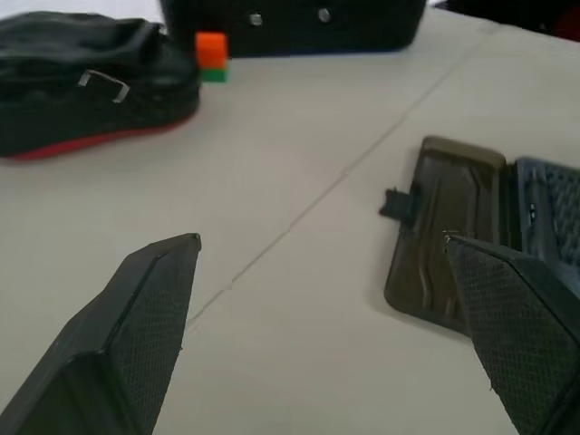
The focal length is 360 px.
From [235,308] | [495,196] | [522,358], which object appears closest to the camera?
[522,358]

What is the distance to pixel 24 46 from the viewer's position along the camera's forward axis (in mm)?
322

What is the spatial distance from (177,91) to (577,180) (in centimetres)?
38.8

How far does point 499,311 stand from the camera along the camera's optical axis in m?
0.08

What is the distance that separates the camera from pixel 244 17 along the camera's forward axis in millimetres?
450

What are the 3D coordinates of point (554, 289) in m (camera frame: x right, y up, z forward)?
(0.050, -0.013, 0.067)

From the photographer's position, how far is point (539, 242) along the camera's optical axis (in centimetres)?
26.0

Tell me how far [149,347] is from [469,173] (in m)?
0.33

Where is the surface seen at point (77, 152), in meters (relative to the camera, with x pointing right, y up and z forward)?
(-0.214, 0.067, 0.354)

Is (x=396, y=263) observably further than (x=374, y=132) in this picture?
No

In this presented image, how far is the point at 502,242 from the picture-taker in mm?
273

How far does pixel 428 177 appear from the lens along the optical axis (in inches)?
12.88

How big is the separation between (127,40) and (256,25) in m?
0.18

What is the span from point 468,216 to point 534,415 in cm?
25.5

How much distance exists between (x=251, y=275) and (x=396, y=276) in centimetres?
10.3

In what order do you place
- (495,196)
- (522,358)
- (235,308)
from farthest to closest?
(495,196)
(235,308)
(522,358)

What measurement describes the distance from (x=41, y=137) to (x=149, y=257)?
0.34 metres

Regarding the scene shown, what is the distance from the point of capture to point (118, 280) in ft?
0.23

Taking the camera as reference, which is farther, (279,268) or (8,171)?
(8,171)

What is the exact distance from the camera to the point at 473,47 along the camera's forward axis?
551mm

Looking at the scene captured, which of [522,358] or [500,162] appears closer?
[522,358]

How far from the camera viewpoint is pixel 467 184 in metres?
0.32

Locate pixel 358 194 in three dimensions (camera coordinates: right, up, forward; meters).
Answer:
(0.060, 0.022, 0.317)
